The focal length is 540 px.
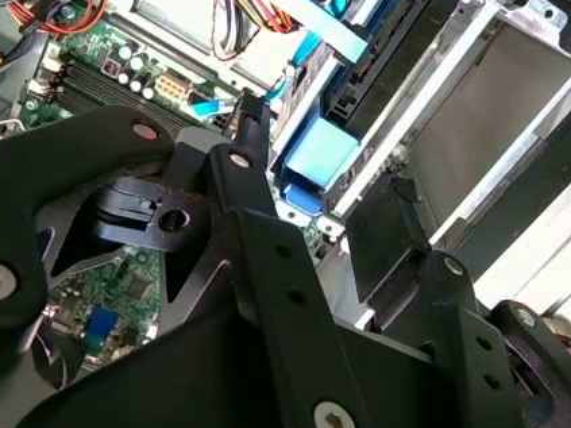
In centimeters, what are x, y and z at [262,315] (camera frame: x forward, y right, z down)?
(7.5, -0.3, 1.4)

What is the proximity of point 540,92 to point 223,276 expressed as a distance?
0.19m

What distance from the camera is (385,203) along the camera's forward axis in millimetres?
146

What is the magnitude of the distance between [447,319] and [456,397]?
20 millimetres

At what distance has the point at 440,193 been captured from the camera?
29.3 centimetres

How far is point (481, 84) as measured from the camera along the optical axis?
315mm

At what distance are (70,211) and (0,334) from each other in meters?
0.03

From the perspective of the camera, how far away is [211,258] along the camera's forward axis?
97 mm

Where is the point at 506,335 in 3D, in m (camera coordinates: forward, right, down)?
(0.116, 0.048, 0.027)

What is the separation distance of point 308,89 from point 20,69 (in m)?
0.24

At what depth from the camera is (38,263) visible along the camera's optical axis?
0.07 metres

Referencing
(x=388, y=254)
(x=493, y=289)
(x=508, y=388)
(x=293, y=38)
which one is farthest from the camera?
(x=493, y=289)

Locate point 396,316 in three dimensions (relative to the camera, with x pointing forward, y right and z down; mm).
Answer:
(121, 25, 23)

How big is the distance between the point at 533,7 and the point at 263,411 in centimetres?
18.7

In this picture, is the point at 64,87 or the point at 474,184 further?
the point at 64,87

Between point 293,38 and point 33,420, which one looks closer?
point 33,420

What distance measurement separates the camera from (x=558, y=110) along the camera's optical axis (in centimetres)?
20.0

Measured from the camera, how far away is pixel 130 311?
1.490 feet

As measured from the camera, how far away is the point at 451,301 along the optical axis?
0.11 meters

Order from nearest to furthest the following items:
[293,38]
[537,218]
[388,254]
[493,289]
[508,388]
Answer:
[508,388] → [388,254] → [537,218] → [293,38] → [493,289]

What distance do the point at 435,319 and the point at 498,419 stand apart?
1.02 inches

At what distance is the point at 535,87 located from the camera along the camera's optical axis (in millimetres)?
238
